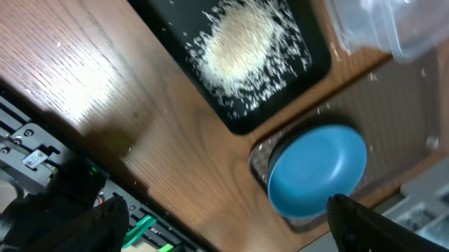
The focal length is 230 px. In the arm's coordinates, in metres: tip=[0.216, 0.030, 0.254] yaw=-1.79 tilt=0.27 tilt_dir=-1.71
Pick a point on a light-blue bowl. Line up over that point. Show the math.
Light-blue bowl: at (317, 164)
Where the gripper would land: (177, 74)
Gap right in the picture ≈ 0.266 m
Gap up in the picture ≈ -0.196 m
Picture right, in the arm's axes = (cos(yaw), sin(yaw)) = (cos(-1.79), sin(-1.79)) = (-0.217, -0.976)
Picture up, in the arm's axes = (-sin(yaw), cos(yaw)) = (0.976, -0.217)
Move = gap right * picture right + gap up * picture up = 0.266 * (-0.217, -0.976) + (-0.196) * (0.976, -0.217) = (-0.249, -0.217) m
New position = tip + move = (0.216, 0.030) + (-0.249, -0.217) = (-0.033, -0.187) m
Length of the move = sqrt((-0.249)^2 + (-0.217)^2) = 0.330 m
Lined up before moving (within 0.02 m)? 0.330 >= 0.02, so no
